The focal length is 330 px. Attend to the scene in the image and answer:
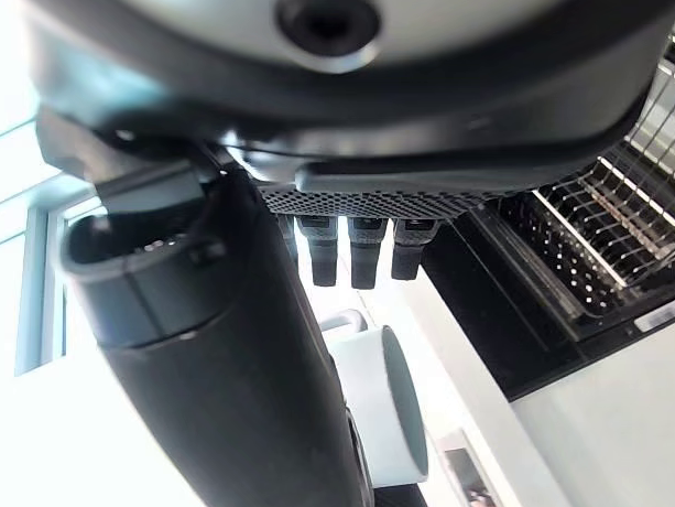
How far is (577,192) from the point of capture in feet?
1.58

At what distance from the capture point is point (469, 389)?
13.30 inches

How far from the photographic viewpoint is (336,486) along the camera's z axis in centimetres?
8.1

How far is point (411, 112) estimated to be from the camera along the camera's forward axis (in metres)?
0.05

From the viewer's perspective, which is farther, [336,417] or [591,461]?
[591,461]

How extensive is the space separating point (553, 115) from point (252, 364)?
0.06 metres

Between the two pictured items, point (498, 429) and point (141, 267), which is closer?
point (141, 267)

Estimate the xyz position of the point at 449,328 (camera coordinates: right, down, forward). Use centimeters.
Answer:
(12.6, 8.5, 36.9)

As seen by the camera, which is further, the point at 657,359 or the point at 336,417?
the point at 657,359

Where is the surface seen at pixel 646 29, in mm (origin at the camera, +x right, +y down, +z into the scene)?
(39, -28, 42)

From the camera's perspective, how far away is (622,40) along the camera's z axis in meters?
0.04

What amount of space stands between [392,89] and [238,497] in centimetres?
8.2

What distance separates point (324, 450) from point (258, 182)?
6.3cm

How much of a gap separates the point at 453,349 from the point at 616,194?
1.107ft

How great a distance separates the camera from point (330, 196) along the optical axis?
0.256ft

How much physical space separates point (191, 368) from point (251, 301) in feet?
0.05

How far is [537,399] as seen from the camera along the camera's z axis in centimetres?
34.8

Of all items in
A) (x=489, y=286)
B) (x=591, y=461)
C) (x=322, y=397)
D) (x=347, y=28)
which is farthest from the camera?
(x=489, y=286)

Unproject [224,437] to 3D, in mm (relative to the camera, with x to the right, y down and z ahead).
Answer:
(-21, 35, 61)

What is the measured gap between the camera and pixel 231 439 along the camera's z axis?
6.2cm

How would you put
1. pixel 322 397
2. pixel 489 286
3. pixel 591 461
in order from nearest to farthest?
1. pixel 322 397
2. pixel 591 461
3. pixel 489 286

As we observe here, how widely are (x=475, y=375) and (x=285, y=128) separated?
360 millimetres

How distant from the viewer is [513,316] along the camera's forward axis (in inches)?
15.76
